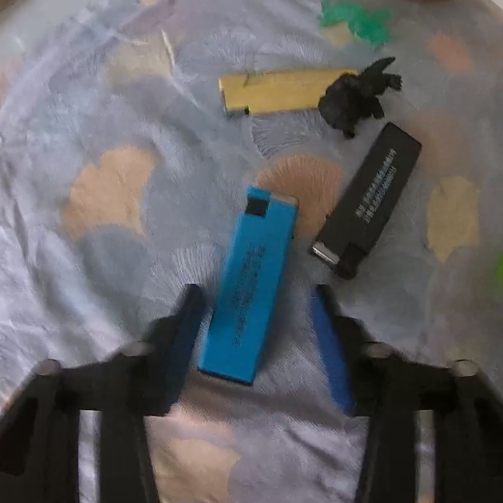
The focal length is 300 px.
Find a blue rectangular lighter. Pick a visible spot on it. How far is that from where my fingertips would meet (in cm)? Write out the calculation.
Where the fingertips would meet: pixel (255, 294), depth ≈ 13.1 cm
Blue rectangular lighter: pixel (264, 227), depth ≈ 12.2 cm
Ahead = object depth - fingertip depth = 12.2 - 13.1 = -0.9 cm
Right of the fingertips ≈ 0.4 cm
Down from the fingertips ≈ -3.0 cm
Straight-line distance = √(ahead² + right² + down²) = √((-0.9)² + 0.4² + (-3.0)²) = 3.2 cm
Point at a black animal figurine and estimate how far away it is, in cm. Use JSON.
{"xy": [349, 100], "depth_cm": 12.5}
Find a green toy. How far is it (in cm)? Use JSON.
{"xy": [368, 25], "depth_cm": 16.0}
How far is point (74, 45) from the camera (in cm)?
16.5
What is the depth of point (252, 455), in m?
0.103
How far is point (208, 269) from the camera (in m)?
0.128
